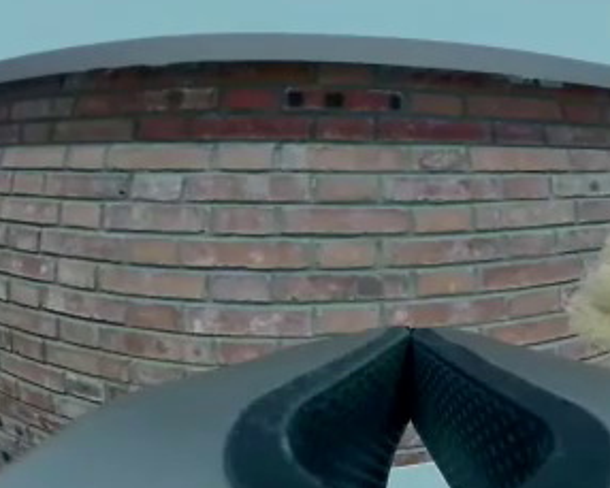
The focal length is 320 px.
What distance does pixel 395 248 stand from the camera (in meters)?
0.560

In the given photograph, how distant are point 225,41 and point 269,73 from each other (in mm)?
125

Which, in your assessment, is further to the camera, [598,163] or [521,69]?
[598,163]

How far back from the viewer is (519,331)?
532 millimetres

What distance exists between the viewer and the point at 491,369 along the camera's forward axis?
76 mm

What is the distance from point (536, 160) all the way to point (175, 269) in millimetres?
728

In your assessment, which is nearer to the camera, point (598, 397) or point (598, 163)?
point (598, 397)

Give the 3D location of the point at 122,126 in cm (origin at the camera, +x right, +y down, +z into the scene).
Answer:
(-38.1, -21.7, 62.6)

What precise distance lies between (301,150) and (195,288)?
31.5cm

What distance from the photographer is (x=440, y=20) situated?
1.319 ft

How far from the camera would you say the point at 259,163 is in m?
0.589

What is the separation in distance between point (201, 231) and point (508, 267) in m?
0.572

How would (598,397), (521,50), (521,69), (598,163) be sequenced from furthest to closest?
(598,163) > (521,69) > (521,50) > (598,397)

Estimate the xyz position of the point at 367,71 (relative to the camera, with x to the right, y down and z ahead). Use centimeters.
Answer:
(10.9, -33.2, 55.6)

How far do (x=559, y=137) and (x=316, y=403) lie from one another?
72.1 centimetres

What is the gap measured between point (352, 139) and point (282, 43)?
0.209m

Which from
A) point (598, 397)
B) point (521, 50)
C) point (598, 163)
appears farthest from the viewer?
point (598, 163)

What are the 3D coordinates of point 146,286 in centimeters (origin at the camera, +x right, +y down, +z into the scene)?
(-29.7, 8.5, 62.2)

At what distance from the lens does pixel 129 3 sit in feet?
1.553

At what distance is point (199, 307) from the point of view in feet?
1.996

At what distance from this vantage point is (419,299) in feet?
1.827

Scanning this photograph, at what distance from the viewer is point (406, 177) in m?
0.554

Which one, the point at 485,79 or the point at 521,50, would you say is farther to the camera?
the point at 485,79
